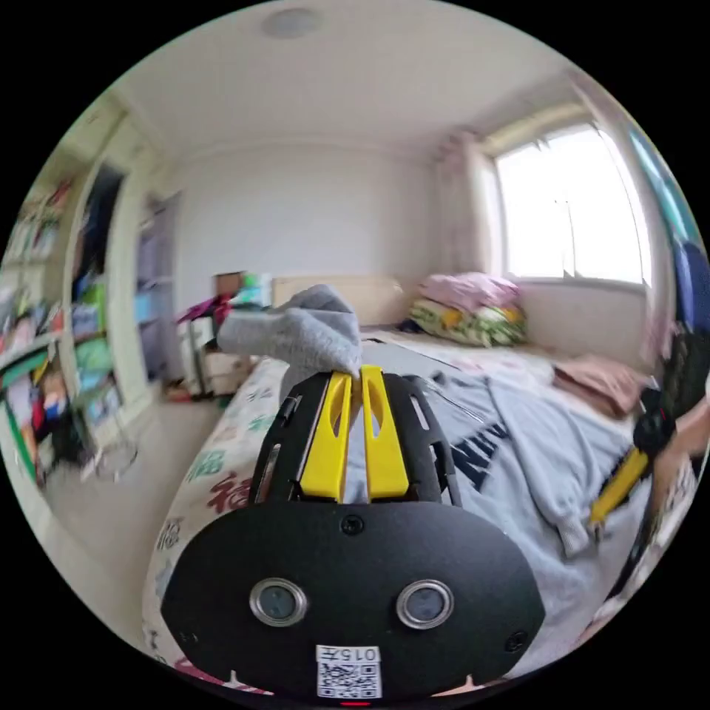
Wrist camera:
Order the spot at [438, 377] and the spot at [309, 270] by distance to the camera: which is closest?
spot at [438, 377]

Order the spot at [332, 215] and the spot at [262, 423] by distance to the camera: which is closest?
spot at [262, 423]

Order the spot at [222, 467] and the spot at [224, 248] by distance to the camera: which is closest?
spot at [222, 467]

